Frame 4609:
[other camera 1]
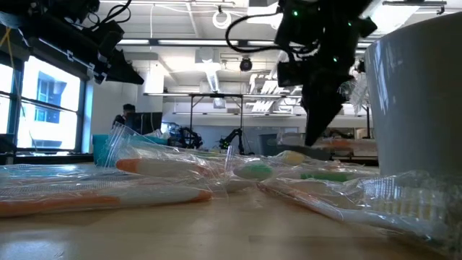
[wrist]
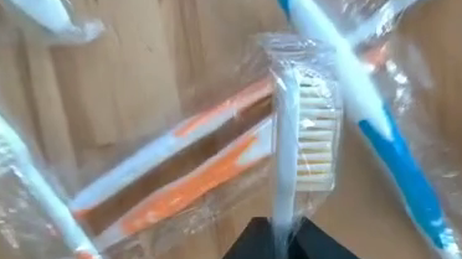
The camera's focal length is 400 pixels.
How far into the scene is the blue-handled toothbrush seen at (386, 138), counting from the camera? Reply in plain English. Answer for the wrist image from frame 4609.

Along the camera's viewing axis, the blue-handled toothbrush seen at (386, 138) is 14.0 cm out.

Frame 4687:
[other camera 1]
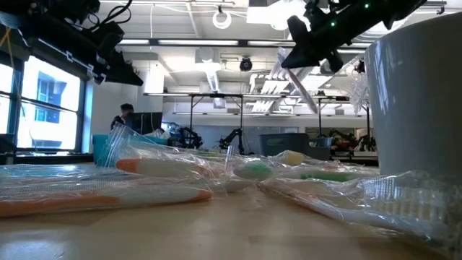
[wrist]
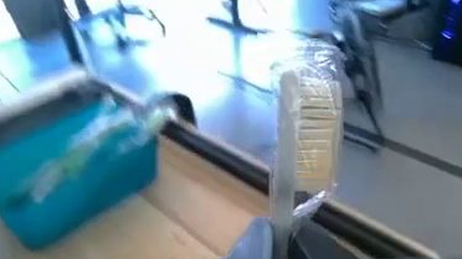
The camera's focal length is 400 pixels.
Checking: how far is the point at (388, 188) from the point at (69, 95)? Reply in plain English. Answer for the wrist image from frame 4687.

The real-world distance between the point at (388, 188) and the point at (69, 95) is approximately 137.6 cm.

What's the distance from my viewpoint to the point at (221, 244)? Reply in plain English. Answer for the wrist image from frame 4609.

The camera sees the point at (221, 244) at a depth of 15.2 cm.

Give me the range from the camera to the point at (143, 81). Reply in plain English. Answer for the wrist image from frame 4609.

The camera is separated from the point at (143, 81) by 15.5 cm.

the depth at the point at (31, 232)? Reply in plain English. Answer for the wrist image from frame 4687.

The distance from the camera to the point at (31, 232) is 39.5 cm.

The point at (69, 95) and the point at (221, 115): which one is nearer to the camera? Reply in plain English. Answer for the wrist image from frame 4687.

When the point at (69, 95) and the point at (221, 115) are compared by distance to the camera, the closer is the point at (69, 95).

